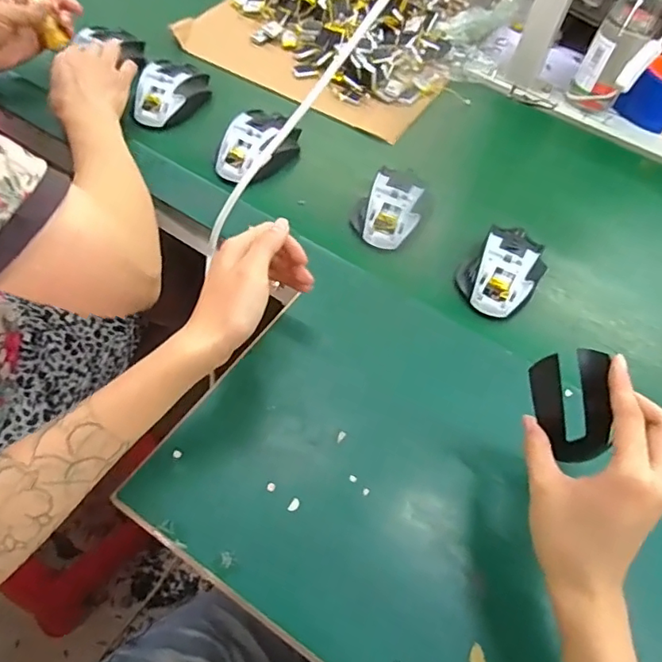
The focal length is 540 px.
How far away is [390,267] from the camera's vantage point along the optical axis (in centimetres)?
55.4

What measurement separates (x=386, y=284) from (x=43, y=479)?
33.9cm

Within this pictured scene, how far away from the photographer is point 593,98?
716 millimetres

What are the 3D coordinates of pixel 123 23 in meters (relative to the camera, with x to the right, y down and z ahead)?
(-0.449, -0.665, 1.159)

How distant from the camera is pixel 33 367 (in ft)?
1.985

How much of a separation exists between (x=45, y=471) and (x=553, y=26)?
0.753 metres

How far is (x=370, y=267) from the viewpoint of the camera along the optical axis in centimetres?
55.1

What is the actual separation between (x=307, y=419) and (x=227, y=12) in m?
0.647

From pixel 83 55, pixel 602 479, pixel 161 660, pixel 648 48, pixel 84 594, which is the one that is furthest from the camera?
pixel 84 594

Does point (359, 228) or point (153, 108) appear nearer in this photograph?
point (359, 228)

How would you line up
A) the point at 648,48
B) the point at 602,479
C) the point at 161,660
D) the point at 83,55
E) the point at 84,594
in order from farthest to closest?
the point at 84,594, the point at 648,48, the point at 83,55, the point at 161,660, the point at 602,479

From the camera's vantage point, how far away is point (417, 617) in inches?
14.37

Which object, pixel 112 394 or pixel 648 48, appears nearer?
pixel 112 394

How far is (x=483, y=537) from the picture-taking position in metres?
0.411

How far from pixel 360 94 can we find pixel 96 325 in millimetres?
449

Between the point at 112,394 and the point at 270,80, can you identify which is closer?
the point at 112,394

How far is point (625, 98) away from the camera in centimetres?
71.6

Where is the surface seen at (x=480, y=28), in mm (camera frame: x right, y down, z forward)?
(214, -432, 766)

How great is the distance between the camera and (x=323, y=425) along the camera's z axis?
440 millimetres

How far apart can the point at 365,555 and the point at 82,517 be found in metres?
0.882

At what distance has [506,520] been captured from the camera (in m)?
0.420

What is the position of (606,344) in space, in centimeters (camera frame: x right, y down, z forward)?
(25.8, 1.2, 50.2)

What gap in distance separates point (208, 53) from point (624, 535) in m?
0.720
